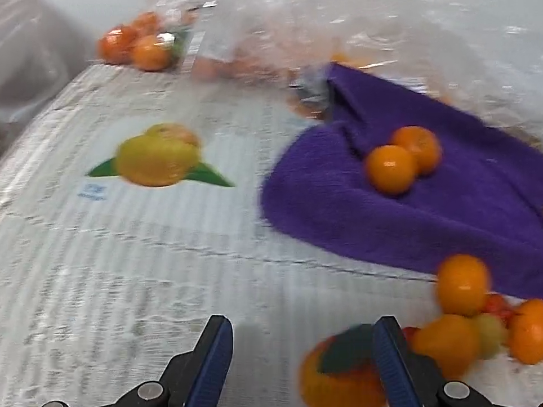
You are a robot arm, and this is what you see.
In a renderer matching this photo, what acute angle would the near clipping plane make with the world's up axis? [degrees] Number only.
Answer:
41
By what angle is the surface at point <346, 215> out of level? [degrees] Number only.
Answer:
83
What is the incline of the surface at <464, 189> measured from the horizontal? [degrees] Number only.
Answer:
1
